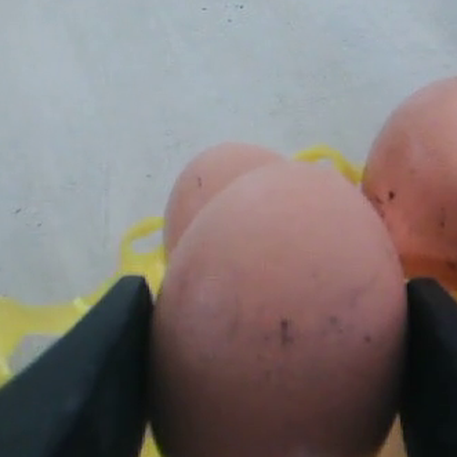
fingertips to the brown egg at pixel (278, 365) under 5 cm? Yes.
